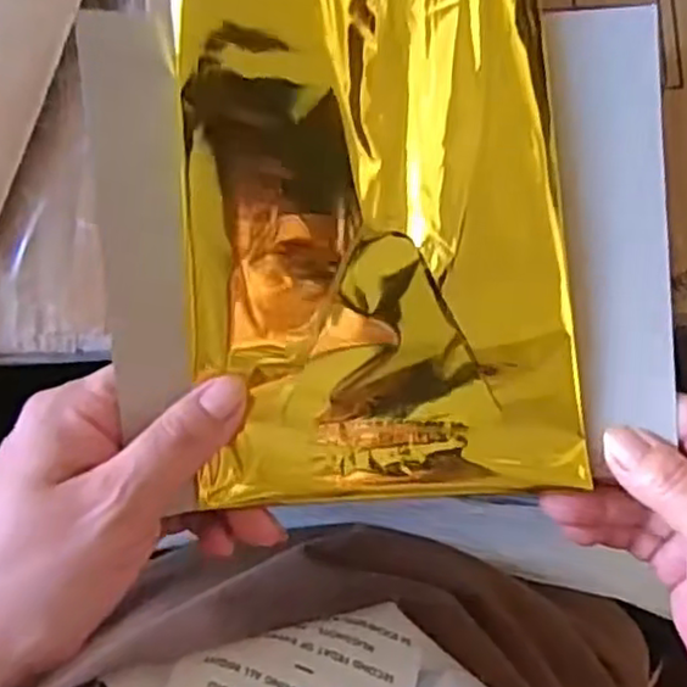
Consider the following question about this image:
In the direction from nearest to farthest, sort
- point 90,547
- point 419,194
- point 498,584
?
1. point 90,547
2. point 419,194
3. point 498,584

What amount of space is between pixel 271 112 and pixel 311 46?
0.03 m

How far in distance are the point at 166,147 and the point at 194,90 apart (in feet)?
0.07

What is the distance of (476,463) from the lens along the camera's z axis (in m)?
0.29

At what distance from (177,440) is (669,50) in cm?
22.4

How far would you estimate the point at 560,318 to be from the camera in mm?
279

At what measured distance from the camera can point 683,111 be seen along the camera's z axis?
0.29 m

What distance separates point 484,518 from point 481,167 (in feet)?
0.77

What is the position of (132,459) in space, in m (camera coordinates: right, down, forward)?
(-0.064, 0.035, 0.259)

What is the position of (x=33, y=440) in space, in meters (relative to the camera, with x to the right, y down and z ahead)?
(-0.094, 0.029, 0.261)

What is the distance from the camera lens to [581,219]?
278 millimetres

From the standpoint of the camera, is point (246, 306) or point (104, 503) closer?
point (104, 503)

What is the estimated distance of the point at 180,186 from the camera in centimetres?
26.7

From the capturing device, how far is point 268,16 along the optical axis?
26.4 cm

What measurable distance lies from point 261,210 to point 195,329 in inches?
1.79

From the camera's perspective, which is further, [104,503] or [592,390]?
[592,390]

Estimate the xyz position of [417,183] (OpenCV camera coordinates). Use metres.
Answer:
(0.025, -0.054, 0.270)

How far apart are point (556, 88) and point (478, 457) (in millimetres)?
132

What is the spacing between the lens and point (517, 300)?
27.8cm

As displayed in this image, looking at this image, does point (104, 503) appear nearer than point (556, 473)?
Yes

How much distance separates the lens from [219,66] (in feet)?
0.86

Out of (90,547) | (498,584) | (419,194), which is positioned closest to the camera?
(90,547)

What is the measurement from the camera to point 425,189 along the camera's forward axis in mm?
271
